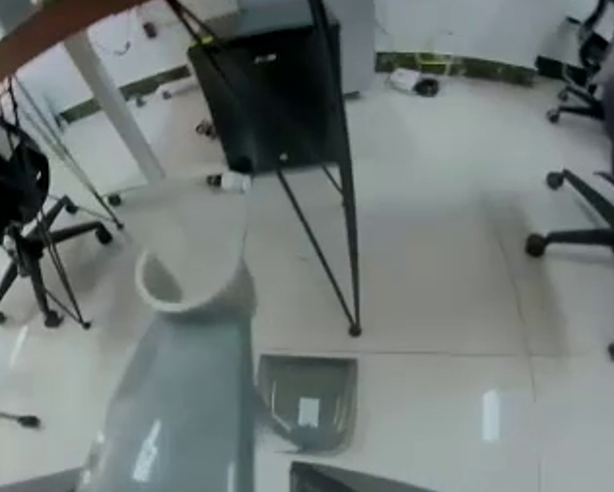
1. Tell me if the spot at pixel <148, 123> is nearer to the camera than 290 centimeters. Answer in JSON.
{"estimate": true}
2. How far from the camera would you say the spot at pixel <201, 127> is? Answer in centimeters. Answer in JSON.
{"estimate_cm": 138.2}
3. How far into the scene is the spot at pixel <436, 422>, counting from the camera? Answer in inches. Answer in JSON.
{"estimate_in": 24.4}
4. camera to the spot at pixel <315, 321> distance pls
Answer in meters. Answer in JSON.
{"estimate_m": 0.778}
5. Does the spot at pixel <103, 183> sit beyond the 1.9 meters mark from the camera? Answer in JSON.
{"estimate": false}
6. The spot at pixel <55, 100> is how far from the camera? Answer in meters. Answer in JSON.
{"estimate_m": 1.602}
